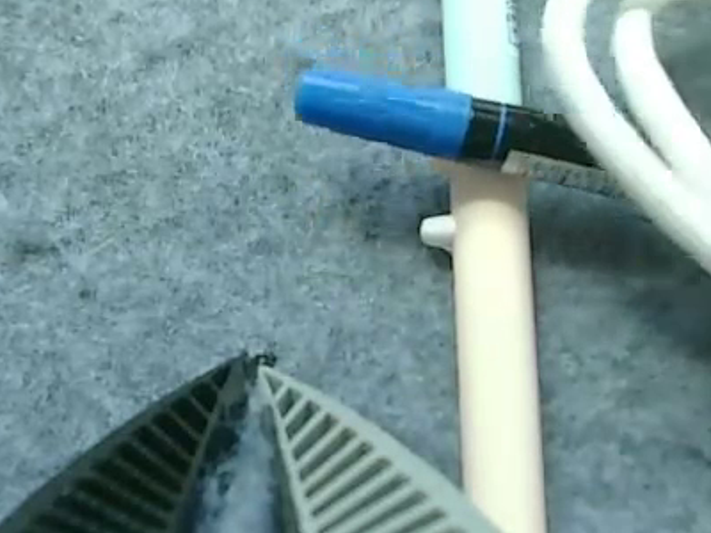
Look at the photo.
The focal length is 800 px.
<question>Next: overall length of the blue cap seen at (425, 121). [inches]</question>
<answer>1.0in</answer>
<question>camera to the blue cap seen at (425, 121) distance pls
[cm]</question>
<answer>12.1cm</answer>
